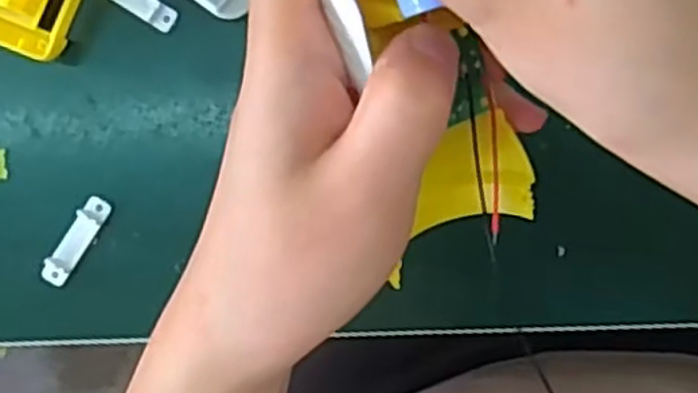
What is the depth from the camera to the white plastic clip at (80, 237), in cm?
33.4
